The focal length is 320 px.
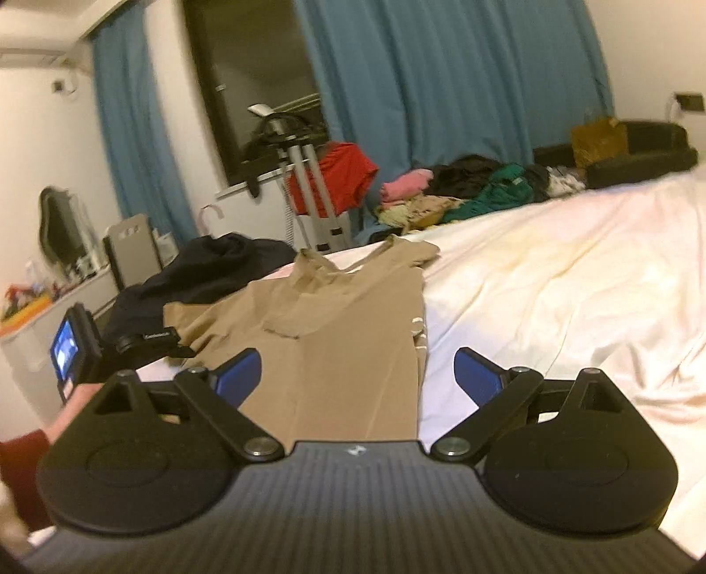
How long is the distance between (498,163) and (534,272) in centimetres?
105.7

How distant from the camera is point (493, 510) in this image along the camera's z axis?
1.50 inches

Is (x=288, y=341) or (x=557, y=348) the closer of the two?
(x=557, y=348)

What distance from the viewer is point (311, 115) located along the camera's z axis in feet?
5.627

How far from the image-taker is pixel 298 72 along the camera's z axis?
1616mm

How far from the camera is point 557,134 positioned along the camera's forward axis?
141.0 cm

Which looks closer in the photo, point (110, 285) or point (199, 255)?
point (199, 255)

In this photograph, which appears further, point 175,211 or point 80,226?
point 175,211

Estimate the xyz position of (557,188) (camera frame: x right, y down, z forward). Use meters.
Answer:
(0.812, -0.338, 1.124)

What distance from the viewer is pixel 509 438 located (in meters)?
0.055

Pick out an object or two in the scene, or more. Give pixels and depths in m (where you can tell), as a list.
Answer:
- metal stand [321, 189]: 1.311 m
- tan sleeveless garment [335, 335]: 0.392 m
- white bed sheet [551, 274]: 0.414 m
- small lit screen [75, 349]

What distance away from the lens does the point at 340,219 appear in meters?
1.468

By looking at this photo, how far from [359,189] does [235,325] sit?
91.5 centimetres

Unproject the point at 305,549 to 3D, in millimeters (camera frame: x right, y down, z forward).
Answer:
(-7, 39, 33)

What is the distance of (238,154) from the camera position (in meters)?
1.802

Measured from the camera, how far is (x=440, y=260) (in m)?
0.541

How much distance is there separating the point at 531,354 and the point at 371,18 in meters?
1.640

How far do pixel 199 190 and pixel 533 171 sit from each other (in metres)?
1.756
